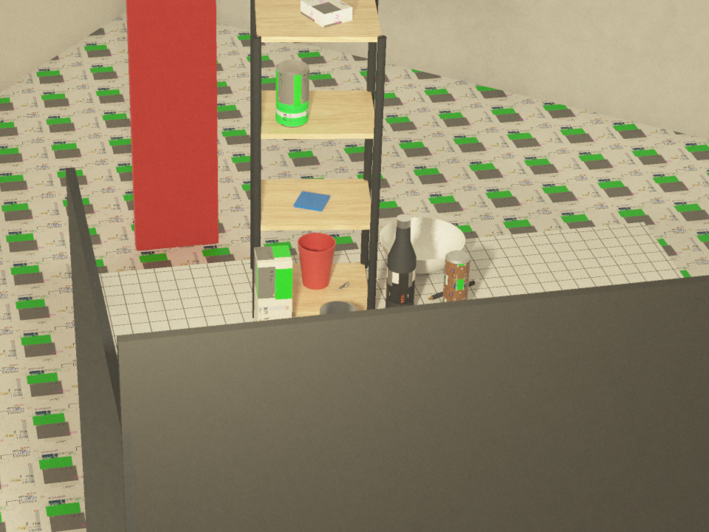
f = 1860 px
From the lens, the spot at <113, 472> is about 3.38 m away.
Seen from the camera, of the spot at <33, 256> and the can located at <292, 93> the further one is the spot at <33, 256>.
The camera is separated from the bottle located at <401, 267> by 3.84 m.
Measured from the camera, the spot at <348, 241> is 6.03 m away.
